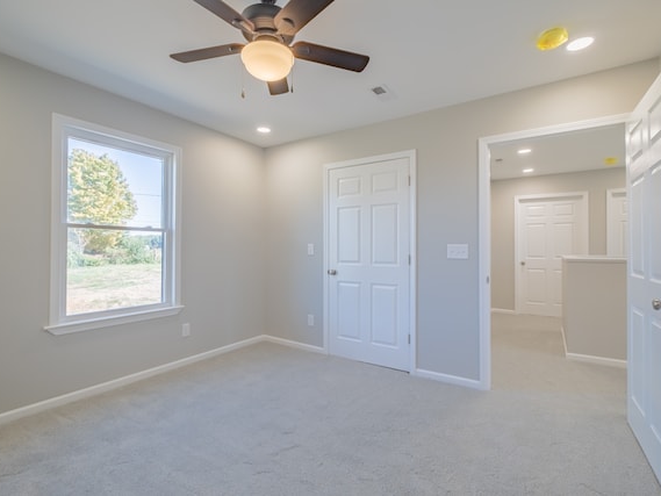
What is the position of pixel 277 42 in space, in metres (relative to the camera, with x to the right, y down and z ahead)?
(-0.26, -0.98, 1.62)

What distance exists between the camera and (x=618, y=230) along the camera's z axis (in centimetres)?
525

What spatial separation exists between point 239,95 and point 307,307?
2.35 meters

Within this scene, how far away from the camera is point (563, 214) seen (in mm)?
5703

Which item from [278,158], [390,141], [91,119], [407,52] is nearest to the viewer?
[407,52]

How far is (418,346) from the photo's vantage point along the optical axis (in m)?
3.20

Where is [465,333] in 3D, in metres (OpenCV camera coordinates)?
(1.19, 0.76, 2.97)

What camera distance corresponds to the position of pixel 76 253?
275 cm

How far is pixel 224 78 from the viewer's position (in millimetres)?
2613

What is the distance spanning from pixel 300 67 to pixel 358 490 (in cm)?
265

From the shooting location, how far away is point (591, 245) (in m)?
5.49

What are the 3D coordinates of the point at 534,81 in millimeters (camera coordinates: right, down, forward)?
(1588, -1289, 2591)

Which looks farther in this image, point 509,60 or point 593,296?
point 593,296

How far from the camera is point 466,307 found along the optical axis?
2.96 m

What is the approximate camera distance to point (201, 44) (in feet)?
7.23

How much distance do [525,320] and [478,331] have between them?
3.28m

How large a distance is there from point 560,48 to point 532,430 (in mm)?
2512

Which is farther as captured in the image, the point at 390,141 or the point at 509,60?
the point at 390,141

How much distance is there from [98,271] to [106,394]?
101cm

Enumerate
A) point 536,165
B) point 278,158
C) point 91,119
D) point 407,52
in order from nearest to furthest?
point 407,52 → point 91,119 → point 278,158 → point 536,165

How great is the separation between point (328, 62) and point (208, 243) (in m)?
2.47

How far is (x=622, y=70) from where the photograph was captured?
236 cm
